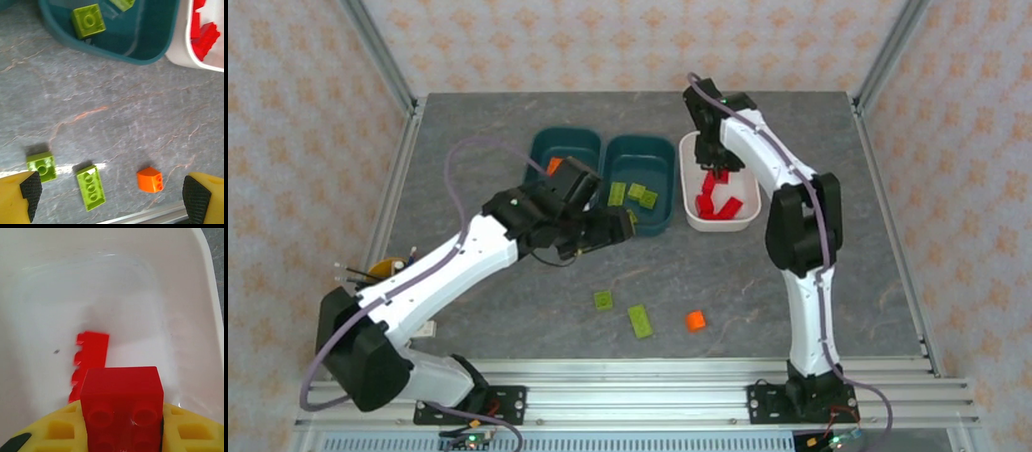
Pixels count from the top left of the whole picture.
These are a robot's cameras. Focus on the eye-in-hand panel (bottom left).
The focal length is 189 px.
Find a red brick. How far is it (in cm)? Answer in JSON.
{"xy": [122, 410], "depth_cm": 6.8}
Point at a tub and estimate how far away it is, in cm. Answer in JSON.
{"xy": [215, 324], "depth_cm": 12.5}
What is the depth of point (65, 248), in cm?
13.9
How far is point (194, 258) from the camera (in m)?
0.127
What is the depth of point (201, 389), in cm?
15.8
